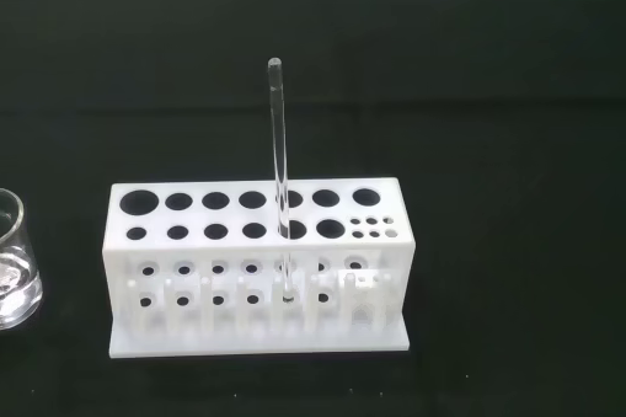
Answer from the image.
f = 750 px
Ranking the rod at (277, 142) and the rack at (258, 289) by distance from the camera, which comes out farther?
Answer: The rack sits farther back.
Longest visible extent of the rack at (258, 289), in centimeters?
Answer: Roughly 22.7 cm at its longest.
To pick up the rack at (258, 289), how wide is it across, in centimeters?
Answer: The rack at (258, 289): about 13.2 cm.
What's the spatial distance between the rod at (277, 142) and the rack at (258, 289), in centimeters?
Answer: Close to 17.3 cm.
